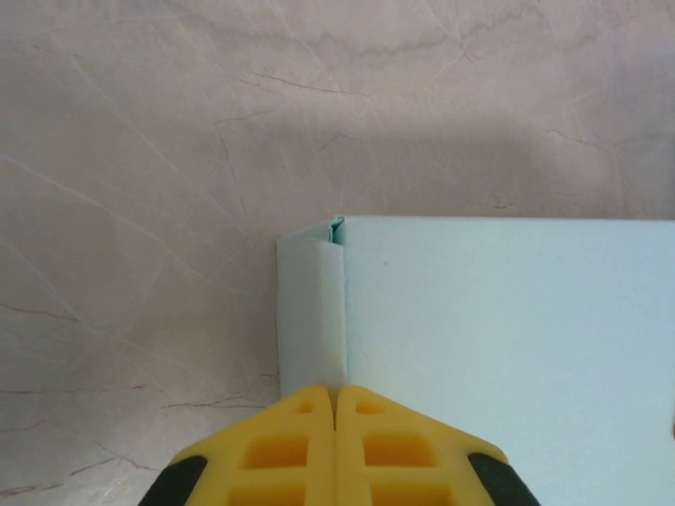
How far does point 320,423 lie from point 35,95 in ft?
0.311

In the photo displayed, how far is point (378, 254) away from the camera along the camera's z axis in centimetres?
11.4

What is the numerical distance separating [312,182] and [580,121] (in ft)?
0.599

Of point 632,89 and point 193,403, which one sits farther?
point 632,89

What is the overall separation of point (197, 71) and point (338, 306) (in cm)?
7.5

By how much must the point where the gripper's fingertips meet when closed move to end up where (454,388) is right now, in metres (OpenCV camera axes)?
(0.035, 0.004, 0.029)

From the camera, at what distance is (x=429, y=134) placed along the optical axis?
0.537ft

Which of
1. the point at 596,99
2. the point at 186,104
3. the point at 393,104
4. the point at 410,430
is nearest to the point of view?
the point at 410,430

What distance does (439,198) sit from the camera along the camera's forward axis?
16.7 cm

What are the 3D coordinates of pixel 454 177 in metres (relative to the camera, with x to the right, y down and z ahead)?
(0.051, -0.032, 0.172)

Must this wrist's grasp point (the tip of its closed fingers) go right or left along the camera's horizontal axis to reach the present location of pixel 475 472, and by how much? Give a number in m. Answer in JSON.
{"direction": "right", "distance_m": 0.020}

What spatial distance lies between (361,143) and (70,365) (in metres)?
0.108

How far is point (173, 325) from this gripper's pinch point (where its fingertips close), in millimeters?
49

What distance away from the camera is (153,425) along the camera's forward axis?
0.353 ft

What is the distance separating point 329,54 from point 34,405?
0.129 m

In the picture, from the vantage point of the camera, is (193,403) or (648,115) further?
(648,115)

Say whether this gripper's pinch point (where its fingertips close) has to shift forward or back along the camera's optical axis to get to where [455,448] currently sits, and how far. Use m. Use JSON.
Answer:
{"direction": "back", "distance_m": 0.028}

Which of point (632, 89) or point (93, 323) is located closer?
point (93, 323)

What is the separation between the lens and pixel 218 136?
0.116 m

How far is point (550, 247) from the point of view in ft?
0.457

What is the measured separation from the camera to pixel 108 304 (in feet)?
0.333

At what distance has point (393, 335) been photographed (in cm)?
11.3

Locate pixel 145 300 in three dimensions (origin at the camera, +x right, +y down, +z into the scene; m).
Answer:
(-0.048, 0.012, 0.106)

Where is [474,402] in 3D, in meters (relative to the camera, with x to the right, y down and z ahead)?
(0.043, 0.045, 0.125)

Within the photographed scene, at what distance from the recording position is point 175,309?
4.35 inches

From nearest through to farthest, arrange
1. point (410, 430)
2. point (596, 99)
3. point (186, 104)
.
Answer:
1. point (410, 430)
2. point (186, 104)
3. point (596, 99)

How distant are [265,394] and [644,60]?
0.328 metres
